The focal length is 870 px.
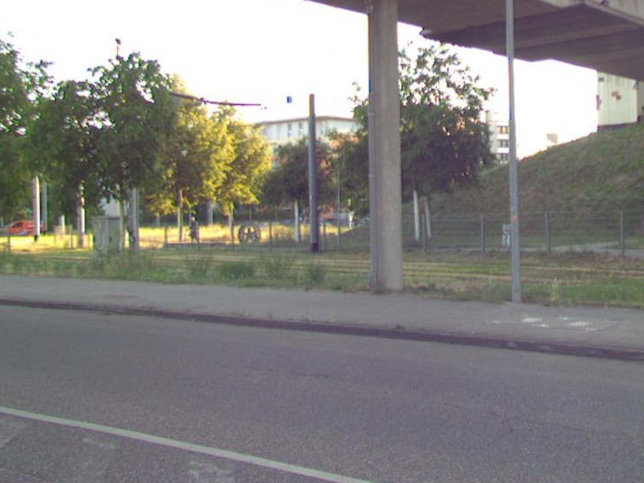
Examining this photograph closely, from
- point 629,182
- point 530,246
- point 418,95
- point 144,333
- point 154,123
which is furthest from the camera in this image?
point 629,182

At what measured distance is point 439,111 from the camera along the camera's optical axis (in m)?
32.6

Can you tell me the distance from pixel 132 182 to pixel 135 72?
348 cm

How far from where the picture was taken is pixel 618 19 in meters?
19.8

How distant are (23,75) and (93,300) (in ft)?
53.5

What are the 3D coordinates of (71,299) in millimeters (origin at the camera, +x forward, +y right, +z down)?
(17637, -4848, 1083)

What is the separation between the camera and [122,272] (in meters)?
21.4

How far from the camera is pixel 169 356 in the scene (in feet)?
33.9

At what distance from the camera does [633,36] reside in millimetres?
21668

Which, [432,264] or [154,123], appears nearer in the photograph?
[154,123]

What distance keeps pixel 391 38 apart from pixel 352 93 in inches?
790

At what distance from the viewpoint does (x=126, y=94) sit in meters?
24.9

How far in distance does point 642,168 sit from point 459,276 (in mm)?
20838

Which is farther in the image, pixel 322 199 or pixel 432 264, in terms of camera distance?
pixel 322 199

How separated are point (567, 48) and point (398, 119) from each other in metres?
8.37

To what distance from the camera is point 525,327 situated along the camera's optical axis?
38.0 feet

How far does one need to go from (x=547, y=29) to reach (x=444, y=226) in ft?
75.4

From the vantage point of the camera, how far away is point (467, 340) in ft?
35.8

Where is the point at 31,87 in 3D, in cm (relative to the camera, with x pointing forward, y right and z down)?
(3190, -1025, -534)

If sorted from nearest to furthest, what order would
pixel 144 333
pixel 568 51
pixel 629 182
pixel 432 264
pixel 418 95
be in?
pixel 144 333, pixel 568 51, pixel 432 264, pixel 418 95, pixel 629 182

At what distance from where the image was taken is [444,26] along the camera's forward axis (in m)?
20.8

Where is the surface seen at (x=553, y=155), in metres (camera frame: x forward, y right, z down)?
(45.31, 12.37, -4.43)

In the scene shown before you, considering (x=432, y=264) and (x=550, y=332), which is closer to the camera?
(x=550, y=332)
